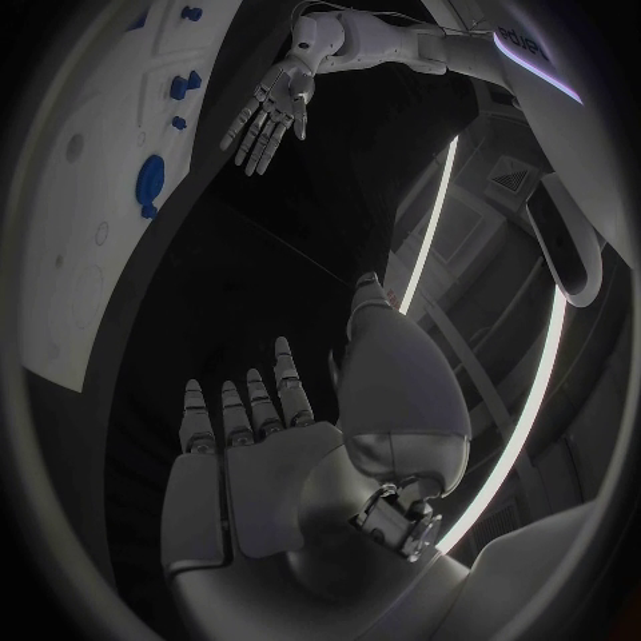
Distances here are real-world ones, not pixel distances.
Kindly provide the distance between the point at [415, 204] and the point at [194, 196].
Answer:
10.6 feet.
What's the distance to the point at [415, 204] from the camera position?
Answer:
8.3 feet.
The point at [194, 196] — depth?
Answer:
1.3 feet.
